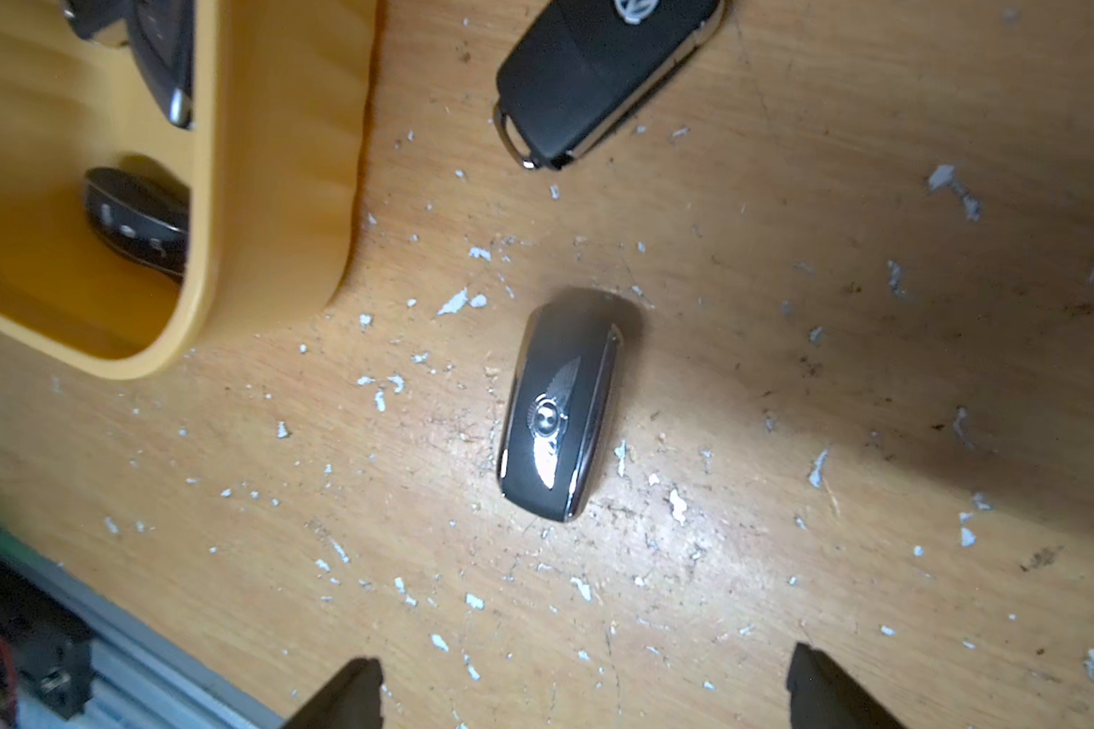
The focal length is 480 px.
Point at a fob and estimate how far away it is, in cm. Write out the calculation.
Pixel: (140, 220)
Edges: (121, 254), (153, 184)
Span in the image = √((153 - 121)² + (254 - 184)²) = 77 px
Real span ≈ 3.0 cm
Depth = focal length · real span / span in the image = 480 · 3.0 / 77 = 18.7 cm
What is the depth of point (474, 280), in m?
0.172
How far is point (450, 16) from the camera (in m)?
0.156
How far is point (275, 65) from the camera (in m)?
0.129
